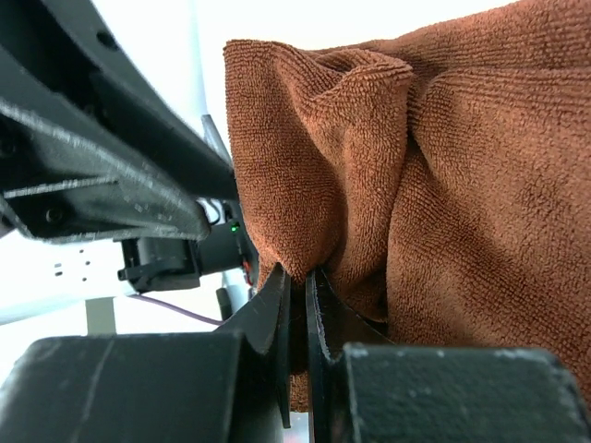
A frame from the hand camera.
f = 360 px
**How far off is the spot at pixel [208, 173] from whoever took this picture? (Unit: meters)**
0.138 meters

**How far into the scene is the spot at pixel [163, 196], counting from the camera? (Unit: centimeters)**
12.4 centimeters

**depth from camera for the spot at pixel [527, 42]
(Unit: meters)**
0.086 meters

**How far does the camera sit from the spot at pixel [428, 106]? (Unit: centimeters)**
10.5 centimeters

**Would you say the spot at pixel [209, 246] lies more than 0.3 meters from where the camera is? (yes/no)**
yes

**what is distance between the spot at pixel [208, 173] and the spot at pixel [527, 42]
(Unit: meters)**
0.107 meters

